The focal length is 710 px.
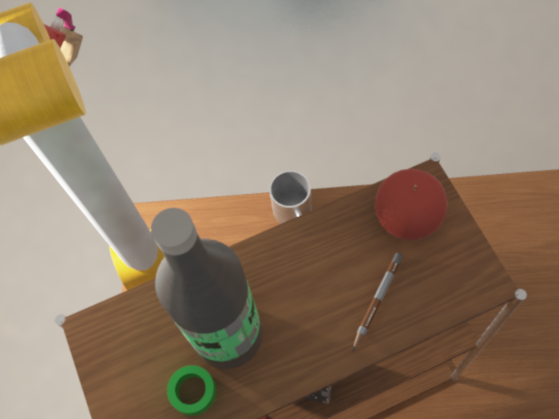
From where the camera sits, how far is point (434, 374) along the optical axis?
1.191m

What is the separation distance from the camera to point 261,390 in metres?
0.747

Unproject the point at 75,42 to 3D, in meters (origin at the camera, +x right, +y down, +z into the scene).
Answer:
(-0.358, -0.293, 1.246)

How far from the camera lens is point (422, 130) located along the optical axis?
2.235 m

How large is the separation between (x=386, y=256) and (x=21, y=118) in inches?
16.30

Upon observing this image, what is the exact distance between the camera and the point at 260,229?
1.333 metres

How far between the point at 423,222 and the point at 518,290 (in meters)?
0.135

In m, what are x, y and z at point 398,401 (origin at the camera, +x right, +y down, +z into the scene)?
(0.198, 0.320, 1.177)

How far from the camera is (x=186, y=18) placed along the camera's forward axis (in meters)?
2.482

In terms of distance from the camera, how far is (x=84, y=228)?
2.172 metres

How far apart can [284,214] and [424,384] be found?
38.1 cm

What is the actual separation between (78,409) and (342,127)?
3.774ft

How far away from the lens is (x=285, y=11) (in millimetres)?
2467

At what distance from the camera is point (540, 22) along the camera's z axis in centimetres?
237.7

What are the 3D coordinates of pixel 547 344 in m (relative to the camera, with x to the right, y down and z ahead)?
(0.461, 0.232, 1.208)

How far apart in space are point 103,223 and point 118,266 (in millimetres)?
199

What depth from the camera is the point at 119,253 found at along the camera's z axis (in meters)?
1.100
